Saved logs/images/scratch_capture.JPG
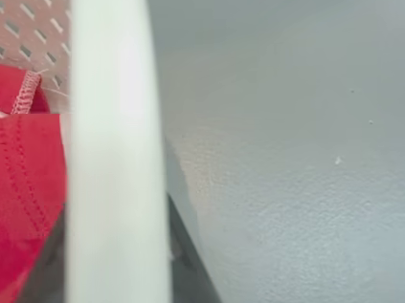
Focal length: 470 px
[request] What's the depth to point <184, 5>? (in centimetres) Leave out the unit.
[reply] 21.8
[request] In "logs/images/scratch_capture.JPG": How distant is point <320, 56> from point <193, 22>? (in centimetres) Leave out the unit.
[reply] 5.8
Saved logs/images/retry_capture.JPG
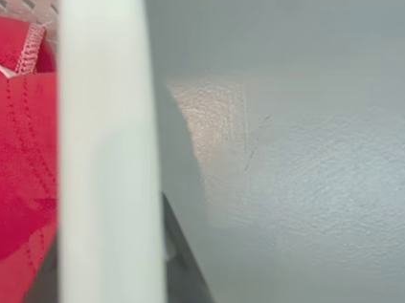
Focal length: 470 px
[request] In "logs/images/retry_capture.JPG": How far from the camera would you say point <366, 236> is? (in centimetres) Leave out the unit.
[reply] 19.9
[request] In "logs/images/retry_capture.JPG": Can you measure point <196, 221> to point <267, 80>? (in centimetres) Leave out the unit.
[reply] 6.7
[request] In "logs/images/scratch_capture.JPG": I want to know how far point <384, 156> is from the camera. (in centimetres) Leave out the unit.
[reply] 21.0
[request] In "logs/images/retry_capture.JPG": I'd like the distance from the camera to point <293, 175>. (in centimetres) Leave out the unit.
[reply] 20.4
